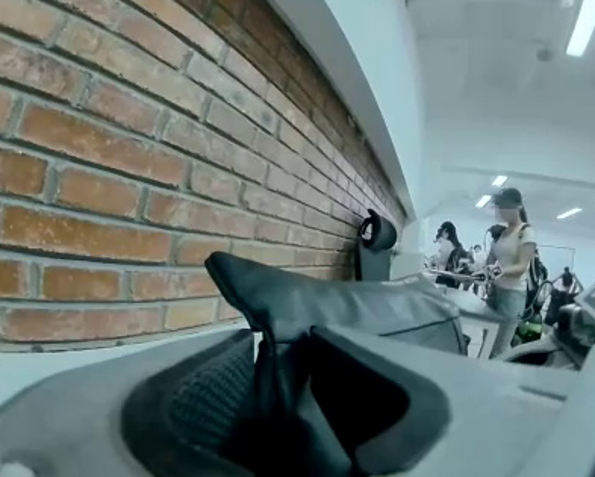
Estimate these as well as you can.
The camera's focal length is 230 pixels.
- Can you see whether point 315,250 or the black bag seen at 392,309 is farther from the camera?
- I'd go with point 315,250.
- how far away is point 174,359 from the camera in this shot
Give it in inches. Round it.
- The depth is 3 in.
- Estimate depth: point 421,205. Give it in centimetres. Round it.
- It's 255 cm away.
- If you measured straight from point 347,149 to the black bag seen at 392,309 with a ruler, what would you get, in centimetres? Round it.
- I get 78 cm.
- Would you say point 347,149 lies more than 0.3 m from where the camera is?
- Yes.
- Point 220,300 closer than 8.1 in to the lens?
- No.
